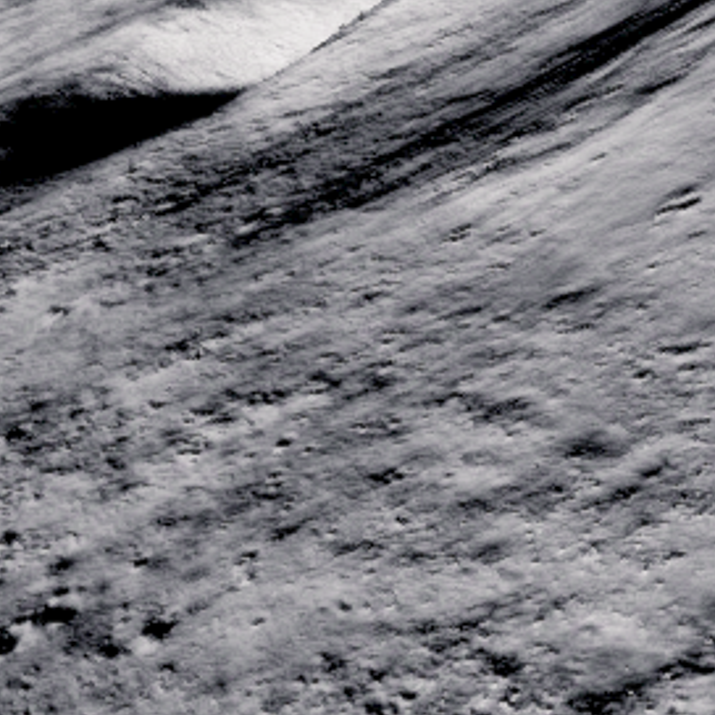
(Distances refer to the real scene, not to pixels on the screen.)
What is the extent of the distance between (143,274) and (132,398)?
44.1 ft

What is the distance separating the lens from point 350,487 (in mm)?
13624

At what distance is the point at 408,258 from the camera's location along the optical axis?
21.0 m

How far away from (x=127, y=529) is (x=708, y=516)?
11.9 metres

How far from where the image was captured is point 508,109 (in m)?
28.5

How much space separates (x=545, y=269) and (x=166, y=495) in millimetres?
8660

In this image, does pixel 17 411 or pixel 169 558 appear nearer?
pixel 169 558

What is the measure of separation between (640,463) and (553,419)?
2027mm

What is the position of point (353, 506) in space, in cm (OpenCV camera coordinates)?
(-2, 238, 1313)

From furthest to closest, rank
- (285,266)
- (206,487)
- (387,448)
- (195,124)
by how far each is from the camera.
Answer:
(195,124) > (285,266) > (206,487) > (387,448)

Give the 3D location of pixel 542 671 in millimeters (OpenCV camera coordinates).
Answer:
(1966, 3349, 8367)

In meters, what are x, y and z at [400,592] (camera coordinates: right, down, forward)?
(0.58, 3.13, 10.76)

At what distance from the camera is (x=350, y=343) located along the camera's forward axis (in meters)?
18.7

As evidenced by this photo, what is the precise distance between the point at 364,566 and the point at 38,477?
507 inches

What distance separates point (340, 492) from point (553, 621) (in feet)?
17.8

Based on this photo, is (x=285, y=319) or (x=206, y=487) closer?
(x=206, y=487)

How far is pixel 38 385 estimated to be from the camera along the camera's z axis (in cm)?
2934

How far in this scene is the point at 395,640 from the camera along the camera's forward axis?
10076 millimetres

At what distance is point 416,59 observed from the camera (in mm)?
49104

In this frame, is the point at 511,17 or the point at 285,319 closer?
the point at 285,319

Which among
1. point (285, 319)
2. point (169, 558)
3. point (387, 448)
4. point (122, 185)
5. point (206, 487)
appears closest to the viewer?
point (387, 448)

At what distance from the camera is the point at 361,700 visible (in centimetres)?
956

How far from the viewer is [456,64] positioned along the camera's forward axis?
44010mm
